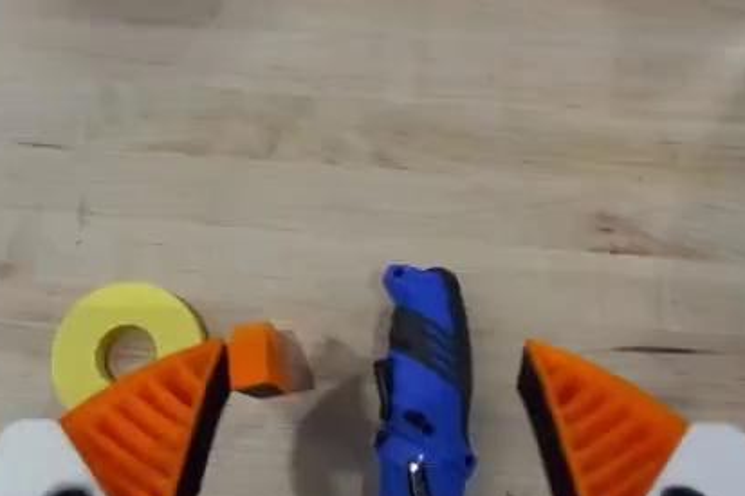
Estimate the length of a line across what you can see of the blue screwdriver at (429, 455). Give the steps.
Actual size ≈ 5.3 cm
Edge pixels: (376, 457), (473, 455)
Apparent size = sqrt((473 - 376)^2 + (457 - 455)^2) = 97 px
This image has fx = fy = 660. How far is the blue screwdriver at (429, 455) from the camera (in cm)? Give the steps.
Distance = focal length * actual size / apparent size = 660 * 5.3 / 97 = 36.1 cm
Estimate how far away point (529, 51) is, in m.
0.435
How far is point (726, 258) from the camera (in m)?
0.409
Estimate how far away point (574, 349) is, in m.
0.399
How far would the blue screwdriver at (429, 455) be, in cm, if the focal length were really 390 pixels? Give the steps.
Distance = focal length * actual size / apparent size = 390 * 5.3 / 97 = 21.3 cm
